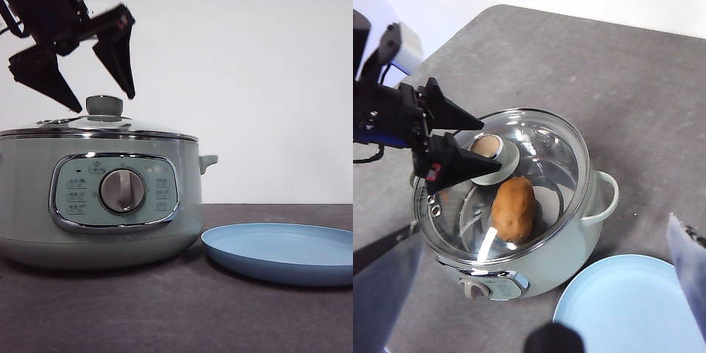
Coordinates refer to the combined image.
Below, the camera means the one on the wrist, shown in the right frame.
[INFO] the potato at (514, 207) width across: 6.0 cm
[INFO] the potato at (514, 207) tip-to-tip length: 9.1 cm
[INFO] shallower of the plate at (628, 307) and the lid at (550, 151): the plate
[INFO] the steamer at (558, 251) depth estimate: 41.9 cm
